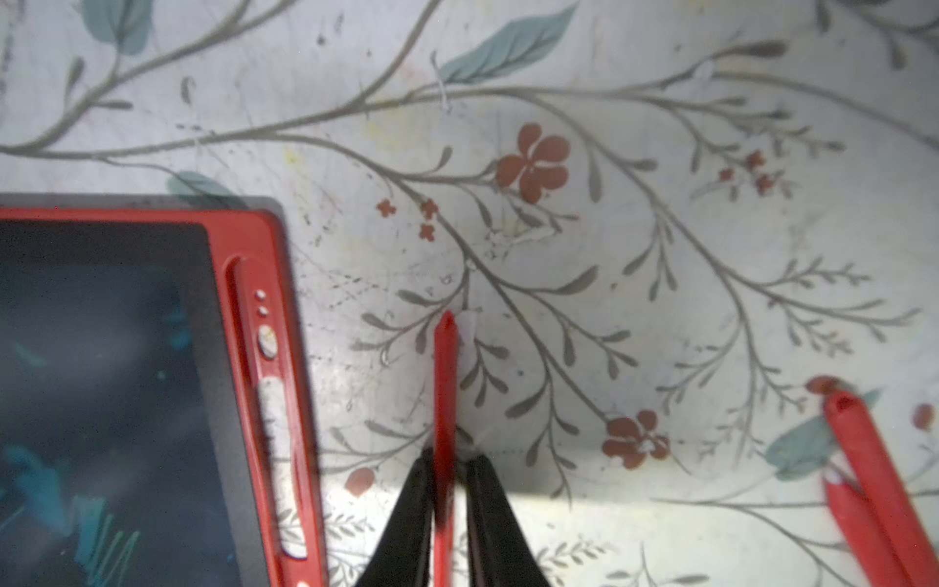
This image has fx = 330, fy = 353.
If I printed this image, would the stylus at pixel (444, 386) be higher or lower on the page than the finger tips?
Higher.
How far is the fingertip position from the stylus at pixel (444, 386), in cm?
2.8 cm.
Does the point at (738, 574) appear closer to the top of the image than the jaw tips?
No.
